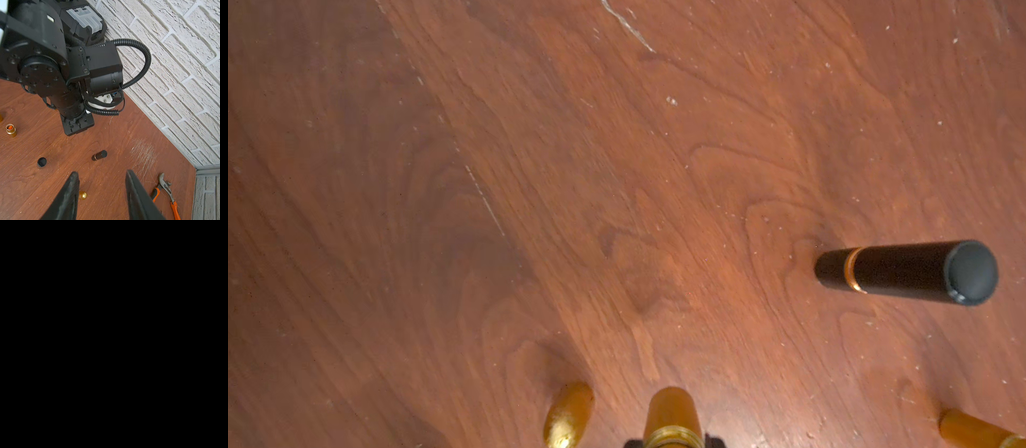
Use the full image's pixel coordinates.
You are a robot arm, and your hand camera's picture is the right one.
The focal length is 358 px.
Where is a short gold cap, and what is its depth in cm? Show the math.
Pixel: (570, 417)
Endpoints: (550, 409), (586, 424)
Span in pixels = sqrt((586 - 550)^2 + (424 - 409)^2) = 39 px
Real span ≈ 1.6 cm
Depth = focal length * real span / span in pixels = 358 * 1.6 / 39 = 14.7 cm
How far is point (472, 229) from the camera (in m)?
0.174
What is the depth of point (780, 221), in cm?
19.4
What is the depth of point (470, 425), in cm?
17.1
